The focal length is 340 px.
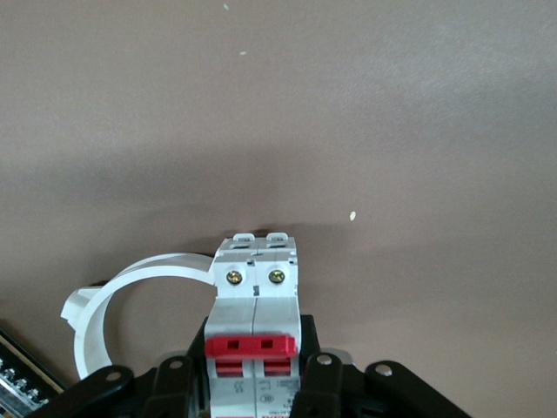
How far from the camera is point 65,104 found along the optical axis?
184 mm

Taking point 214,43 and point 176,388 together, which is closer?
point 176,388

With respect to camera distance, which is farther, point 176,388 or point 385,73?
point 385,73

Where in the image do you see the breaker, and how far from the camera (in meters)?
(254, 318), 0.134 meters

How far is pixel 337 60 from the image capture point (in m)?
0.176

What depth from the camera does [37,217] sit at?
0.656ft

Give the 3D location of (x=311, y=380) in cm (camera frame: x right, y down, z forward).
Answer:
(1.0, 5.3, 10.4)

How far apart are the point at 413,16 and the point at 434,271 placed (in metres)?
0.141

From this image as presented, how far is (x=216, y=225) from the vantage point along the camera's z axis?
0.651 ft

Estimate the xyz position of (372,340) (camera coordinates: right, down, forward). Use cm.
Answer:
(5.8, 8.3, 21.4)

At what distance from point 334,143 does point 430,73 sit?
0.061 m

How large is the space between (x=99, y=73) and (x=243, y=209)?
107 mm

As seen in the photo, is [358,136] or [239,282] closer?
[239,282]

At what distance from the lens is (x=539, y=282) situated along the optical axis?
20.2cm

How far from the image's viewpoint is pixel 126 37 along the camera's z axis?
176mm

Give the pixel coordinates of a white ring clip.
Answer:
(131, 300)

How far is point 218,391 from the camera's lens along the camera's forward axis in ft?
0.424

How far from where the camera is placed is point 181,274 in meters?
0.192

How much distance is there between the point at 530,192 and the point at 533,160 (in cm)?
1.8
